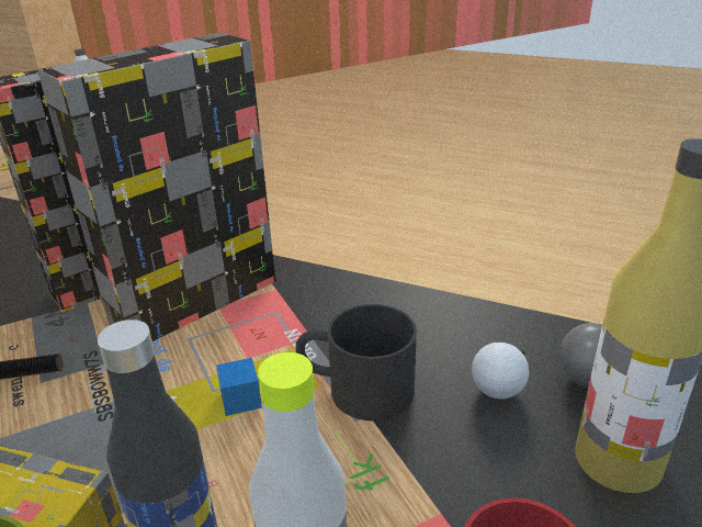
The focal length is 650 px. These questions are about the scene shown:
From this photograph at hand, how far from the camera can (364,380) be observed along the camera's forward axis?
24.01 inches

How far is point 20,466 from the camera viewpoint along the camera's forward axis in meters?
0.507

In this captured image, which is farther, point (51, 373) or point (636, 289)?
point (51, 373)

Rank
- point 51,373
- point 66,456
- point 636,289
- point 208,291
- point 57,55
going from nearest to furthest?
point 636,289
point 66,456
point 51,373
point 208,291
point 57,55

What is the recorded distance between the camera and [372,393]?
2.026ft

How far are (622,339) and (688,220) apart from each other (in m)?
0.104

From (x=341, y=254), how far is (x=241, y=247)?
1560 mm

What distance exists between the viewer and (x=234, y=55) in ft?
2.244

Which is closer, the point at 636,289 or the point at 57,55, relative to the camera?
the point at 636,289

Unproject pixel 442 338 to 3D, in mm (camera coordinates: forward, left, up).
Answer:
(744, -105, -86)

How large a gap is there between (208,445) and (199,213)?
0.258 m

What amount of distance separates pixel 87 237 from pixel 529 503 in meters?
0.523

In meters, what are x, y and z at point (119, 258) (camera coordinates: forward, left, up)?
(0.681, 0.244, 0.005)

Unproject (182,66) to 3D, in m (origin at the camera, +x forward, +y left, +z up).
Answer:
(0.648, 0.169, 0.198)

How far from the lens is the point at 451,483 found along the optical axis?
22.49 inches

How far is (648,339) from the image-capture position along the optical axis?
477 mm

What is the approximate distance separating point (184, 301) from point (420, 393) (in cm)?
29.8

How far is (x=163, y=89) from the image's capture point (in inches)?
25.36

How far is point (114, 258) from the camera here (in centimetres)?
67.7

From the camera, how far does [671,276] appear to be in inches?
18.01

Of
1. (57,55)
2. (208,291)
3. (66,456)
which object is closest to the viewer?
(66,456)

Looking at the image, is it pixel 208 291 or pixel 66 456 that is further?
pixel 208 291

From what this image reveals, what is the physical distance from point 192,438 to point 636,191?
2.666 meters
